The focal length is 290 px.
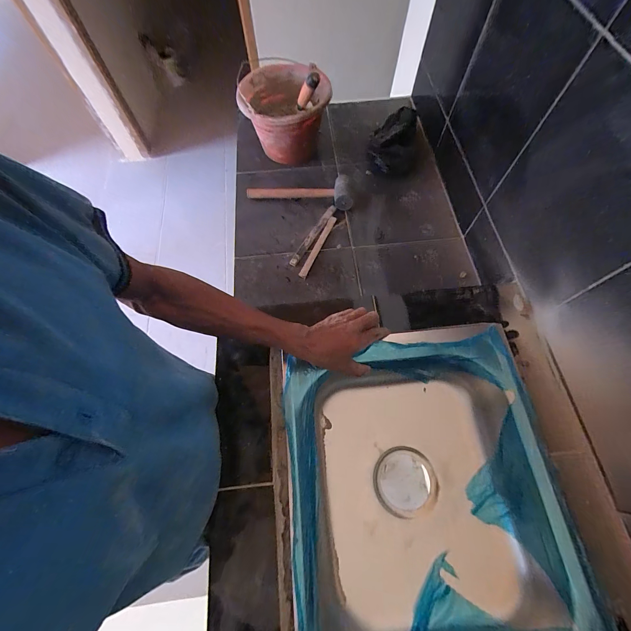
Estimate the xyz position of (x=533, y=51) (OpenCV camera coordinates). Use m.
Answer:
(0.553, -0.670, 0.747)

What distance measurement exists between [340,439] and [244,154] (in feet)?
3.170

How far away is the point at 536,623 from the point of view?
41.8cm

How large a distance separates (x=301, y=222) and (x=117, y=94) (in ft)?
6.649

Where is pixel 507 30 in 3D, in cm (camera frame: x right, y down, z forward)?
(45.1, -66.9, 68.9)

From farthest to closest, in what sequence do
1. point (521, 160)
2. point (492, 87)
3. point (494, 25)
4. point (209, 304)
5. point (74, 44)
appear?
point (74, 44) → point (492, 87) → point (494, 25) → point (521, 160) → point (209, 304)

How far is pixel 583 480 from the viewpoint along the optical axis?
451mm

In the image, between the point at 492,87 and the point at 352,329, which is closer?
the point at 352,329

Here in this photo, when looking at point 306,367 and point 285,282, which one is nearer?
point 306,367

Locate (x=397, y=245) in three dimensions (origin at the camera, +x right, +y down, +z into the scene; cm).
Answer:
(20.8, -17.8, 74.5)

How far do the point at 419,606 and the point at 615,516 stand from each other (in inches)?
12.39

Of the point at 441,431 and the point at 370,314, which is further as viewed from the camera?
the point at 441,431

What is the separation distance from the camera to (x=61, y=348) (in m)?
0.176

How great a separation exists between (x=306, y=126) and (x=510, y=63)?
0.563m

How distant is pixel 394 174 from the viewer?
0.892 m

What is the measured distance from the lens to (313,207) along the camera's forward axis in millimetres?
821

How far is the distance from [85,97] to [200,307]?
249.9cm

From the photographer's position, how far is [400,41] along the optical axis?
0.951 m

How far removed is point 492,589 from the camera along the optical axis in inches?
17.99

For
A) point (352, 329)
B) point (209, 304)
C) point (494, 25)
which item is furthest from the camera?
point (494, 25)

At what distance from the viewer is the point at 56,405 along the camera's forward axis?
6.35 inches

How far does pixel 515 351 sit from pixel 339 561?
0.465 meters

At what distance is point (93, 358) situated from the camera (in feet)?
0.635
